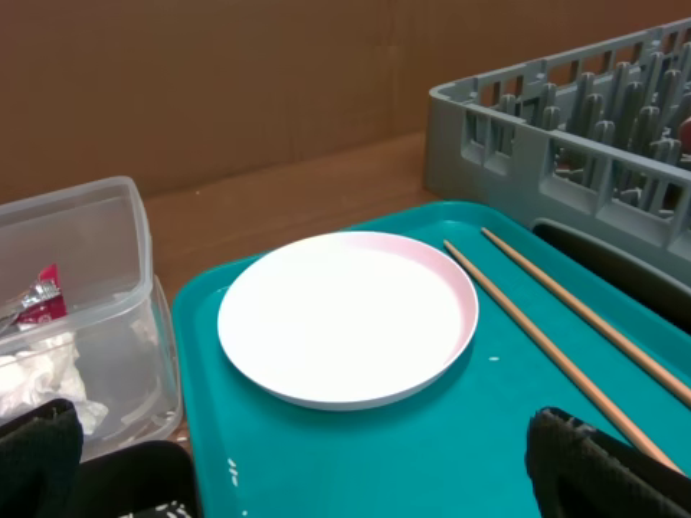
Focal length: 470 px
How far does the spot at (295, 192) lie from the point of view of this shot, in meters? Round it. 0.55 m
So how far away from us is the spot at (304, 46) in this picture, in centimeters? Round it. 56 cm
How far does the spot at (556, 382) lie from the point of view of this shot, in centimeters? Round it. 30 cm
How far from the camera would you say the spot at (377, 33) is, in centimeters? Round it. 58 cm
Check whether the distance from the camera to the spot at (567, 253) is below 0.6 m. Yes
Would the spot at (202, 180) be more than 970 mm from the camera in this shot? No
